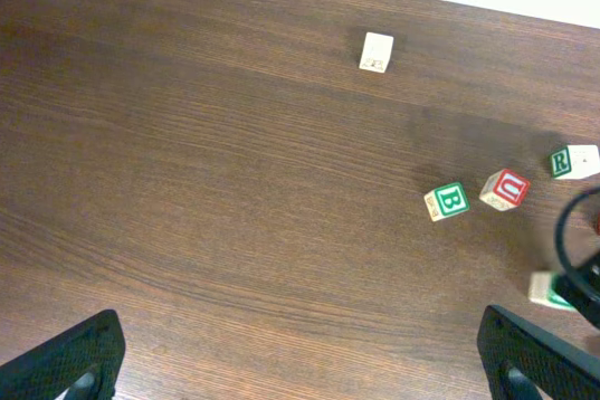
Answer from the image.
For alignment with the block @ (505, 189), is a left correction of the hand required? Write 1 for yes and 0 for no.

0

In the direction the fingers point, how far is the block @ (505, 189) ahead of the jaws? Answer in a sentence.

The gripper's remaining advance to be level with the block @ (505, 189) is 26.7 centimetres.

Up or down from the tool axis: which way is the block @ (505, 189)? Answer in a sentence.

For pointing at the block @ (505, 189), the required vertical shift in the gripper's own frame is down.

